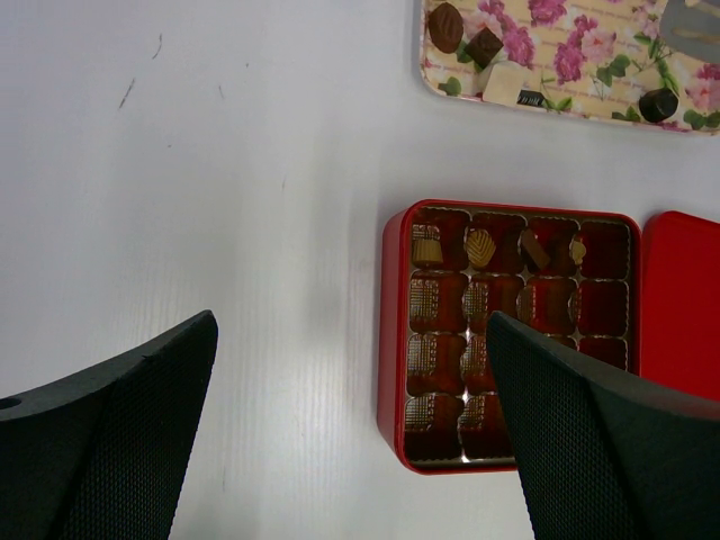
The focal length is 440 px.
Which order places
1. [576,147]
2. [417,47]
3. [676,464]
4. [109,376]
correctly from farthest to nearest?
[576,147] → [417,47] → [109,376] → [676,464]

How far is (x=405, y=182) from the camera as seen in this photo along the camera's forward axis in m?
0.347

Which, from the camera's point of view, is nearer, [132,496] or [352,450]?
[132,496]

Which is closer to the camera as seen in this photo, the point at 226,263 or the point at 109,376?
the point at 109,376

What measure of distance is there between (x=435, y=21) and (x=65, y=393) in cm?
36.1

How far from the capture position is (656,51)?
0.391m

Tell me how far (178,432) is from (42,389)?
0.132 feet

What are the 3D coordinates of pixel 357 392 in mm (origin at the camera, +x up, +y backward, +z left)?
(-91, -335, 3)

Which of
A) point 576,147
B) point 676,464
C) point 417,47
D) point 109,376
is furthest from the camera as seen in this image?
point 576,147

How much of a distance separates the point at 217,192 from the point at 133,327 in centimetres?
11.1

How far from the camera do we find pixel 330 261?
33.4 cm

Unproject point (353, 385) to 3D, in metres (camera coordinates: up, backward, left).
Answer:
(-0.085, -0.335, 0.006)

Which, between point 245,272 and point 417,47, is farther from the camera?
point 417,47

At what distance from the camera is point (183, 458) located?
0.400 feet

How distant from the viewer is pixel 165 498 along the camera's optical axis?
0.111 m

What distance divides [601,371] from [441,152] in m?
0.285

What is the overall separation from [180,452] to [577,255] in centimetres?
32.9

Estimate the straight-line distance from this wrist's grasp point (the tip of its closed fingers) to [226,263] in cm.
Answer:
19.5

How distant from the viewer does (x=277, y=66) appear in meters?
0.329

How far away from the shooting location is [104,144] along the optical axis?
30.4 centimetres

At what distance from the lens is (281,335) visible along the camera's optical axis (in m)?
0.325

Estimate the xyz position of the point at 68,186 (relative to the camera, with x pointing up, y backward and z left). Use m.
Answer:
(0.059, -0.299, 0.201)

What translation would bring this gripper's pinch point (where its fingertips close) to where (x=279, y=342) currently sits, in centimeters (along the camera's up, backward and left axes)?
(-3.3, -17.6, 5.7)

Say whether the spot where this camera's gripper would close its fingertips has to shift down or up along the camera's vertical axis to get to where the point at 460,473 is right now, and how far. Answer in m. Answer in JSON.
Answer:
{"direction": "down", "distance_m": 0.115}

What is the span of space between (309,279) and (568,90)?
27.2 cm

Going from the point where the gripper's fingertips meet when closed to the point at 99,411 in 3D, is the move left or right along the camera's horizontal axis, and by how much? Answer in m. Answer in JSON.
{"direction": "left", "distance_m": 0.046}

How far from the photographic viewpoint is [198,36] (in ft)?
1.045
